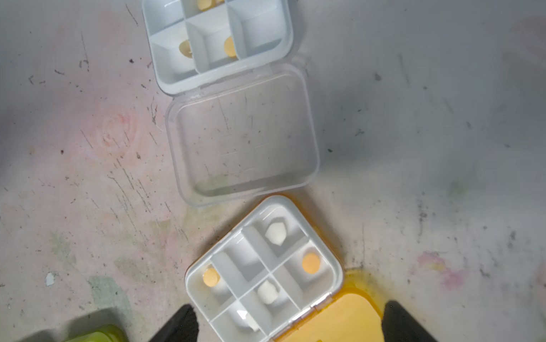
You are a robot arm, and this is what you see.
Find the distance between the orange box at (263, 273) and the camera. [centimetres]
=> 15.0 cm
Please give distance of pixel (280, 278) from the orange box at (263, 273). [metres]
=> 0.011 m
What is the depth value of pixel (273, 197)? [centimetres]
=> 15.3 cm
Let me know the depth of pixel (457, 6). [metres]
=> 0.134 m
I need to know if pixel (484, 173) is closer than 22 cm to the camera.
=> yes
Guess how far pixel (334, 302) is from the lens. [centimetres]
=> 15.2 cm
